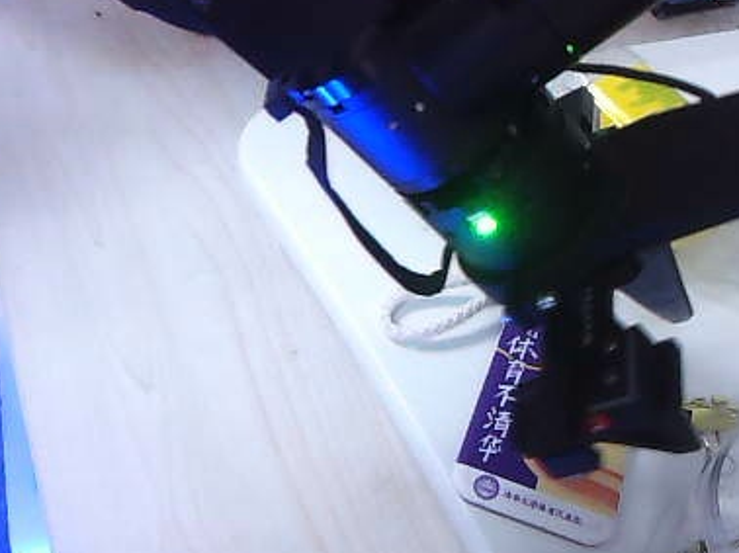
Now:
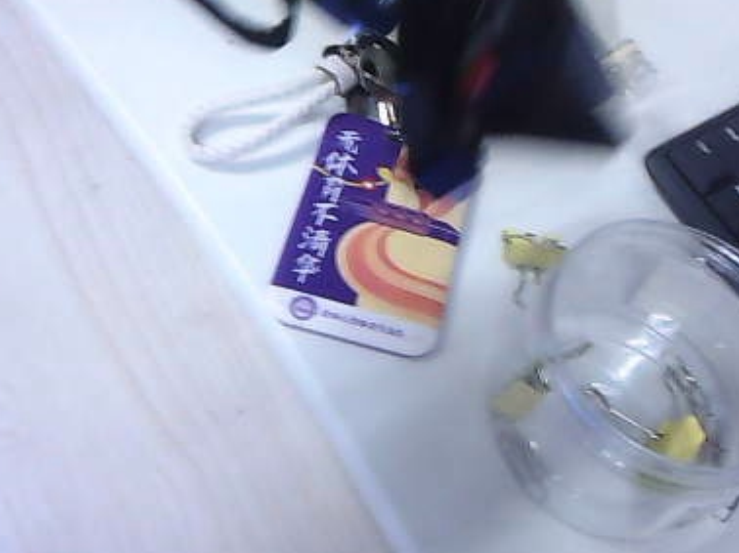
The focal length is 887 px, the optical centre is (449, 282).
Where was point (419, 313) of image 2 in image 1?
[596, 502]
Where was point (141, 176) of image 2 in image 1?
[334, 344]
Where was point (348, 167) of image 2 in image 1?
[529, 351]
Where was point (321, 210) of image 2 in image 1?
[504, 391]
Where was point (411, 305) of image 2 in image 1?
[589, 493]
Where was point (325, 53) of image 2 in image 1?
hidden
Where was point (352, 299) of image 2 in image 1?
[533, 483]
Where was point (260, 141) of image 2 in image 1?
[451, 323]
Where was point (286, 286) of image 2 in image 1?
[470, 464]
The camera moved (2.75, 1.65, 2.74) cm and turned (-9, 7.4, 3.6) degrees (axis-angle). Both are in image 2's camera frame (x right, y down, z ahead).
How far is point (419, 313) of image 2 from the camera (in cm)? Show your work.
Same point in image 1: (596, 502)
Lens distortion: small
With the camera's turn undone = (596, 502) rotated by (9, -7.4, -3.6) degrees = (486, 351)
Parallax in x = 486 − 419 = 67 px
Pixels from centre = 486 − 449 = 37 px
Depth = (focal length × move right − pixels from centre × move ahead) / parallax = (887 × 2.75 − 37 × 2.74) / 67 = (2439.25 − 101.38) / 67 = 2337.87 / 67 = 34.9 cm
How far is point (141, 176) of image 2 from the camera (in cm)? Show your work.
Same point in image 1: (334, 344)
Lens distortion: small
With the camera's turn undone = (334, 344) rotated by (9, -7.4, -3.6) degrees = (214, 215)
Parallax in x = 214 − 141 = 73 px
Pixels from centre = 214 − 449 = -235 px
Depth = (focal length × move right − pixels from centre × move ahead) / parallax = (887 × 2.75 − (-235) × 2.74) / 73 = (2439.25 − (-643.9)) / 73 = 3083.15 / 73 = 42.2 cm
